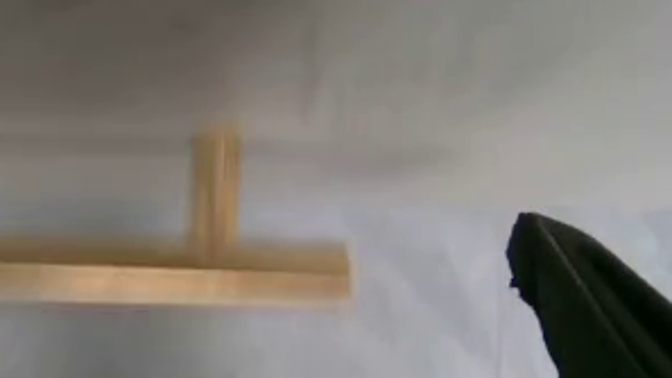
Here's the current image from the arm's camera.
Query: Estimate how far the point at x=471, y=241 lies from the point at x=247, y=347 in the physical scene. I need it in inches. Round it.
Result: 7
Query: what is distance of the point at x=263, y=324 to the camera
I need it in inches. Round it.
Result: 21
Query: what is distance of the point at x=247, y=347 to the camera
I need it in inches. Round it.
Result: 21
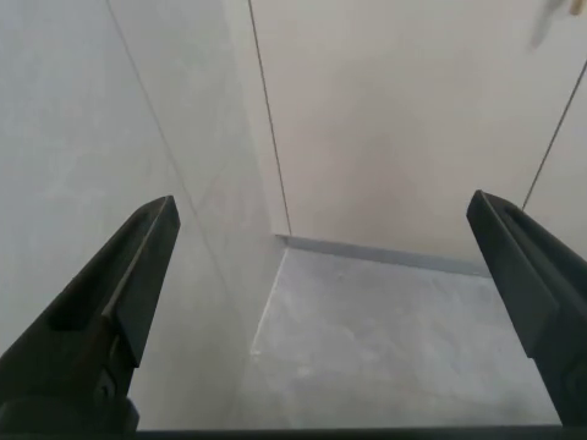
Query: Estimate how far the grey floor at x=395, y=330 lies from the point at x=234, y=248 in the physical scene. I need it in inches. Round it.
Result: 14
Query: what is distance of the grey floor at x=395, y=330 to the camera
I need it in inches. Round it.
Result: 30
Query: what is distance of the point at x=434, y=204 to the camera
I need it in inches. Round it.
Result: 24
